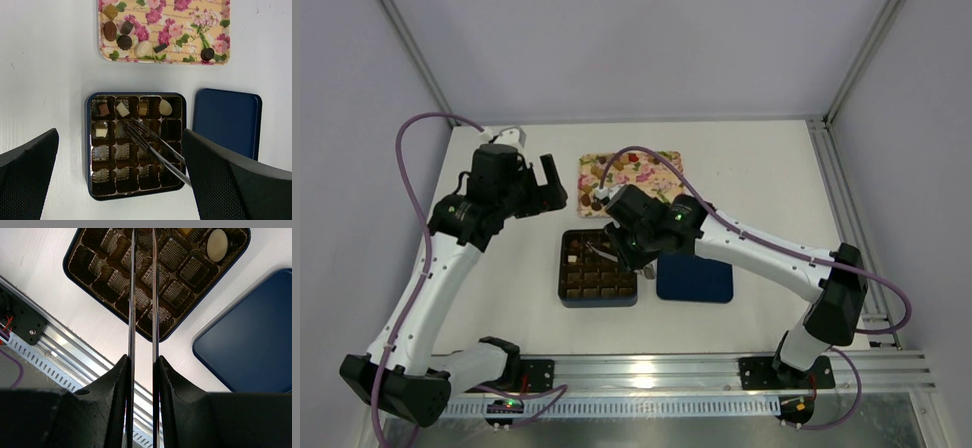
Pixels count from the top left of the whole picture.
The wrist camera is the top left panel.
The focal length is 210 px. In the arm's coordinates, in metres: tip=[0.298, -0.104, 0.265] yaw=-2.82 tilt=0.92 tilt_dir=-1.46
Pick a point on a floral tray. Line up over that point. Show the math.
Floral tray: pixel (165, 22)
Going straight down, the gripper lands at: (88, 123)
Offset right in the image ≈ 0.160 m
Offset up in the image ≈ 0.203 m
Image right, in the arm's axes = (cos(yaw), sin(yaw)) = (cos(-2.82), sin(-2.82)) = (-0.949, -0.316)
Image up, in the arm's axes = (-sin(yaw), cos(yaw)) = (0.316, -0.949)
Move = offset right × image right + offset up × image up = 0.160 × (-0.949, -0.316) + 0.203 × (0.316, -0.949) = (-0.088, -0.243) m
New position = tip + move = (0.298, -0.104) + (-0.088, -0.243) = (0.210, -0.347) m
Length of the move = √((-0.088)² + (-0.243)²) = 0.258 m
Lined up already (within 0.02 m)? 0.258 ≥ 0.02, so no
